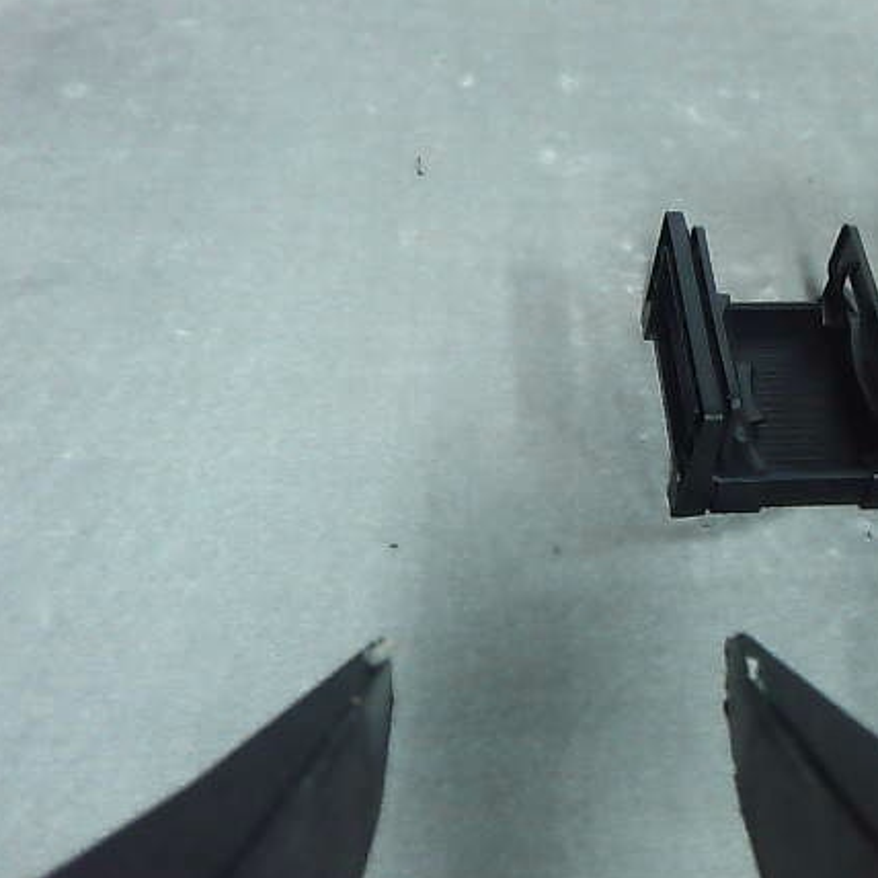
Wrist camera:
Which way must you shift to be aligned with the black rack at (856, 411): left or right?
right
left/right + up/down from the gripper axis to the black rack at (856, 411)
right: 140 millimetres; down: 71 millimetres
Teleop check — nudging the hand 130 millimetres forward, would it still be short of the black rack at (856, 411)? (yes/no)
yes
